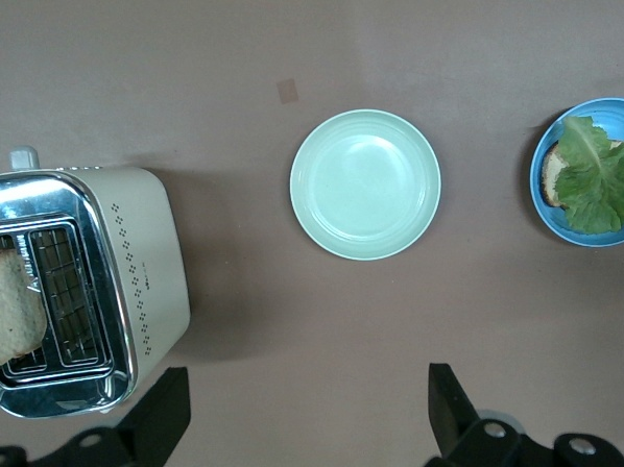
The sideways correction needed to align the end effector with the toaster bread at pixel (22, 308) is thirty centimetres to the left.
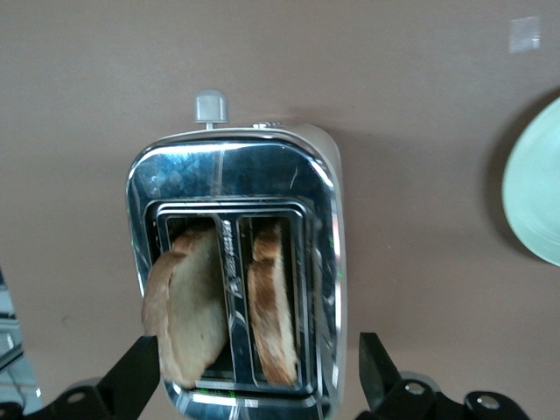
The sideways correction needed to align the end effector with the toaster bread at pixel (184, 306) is five centimetres to the left.
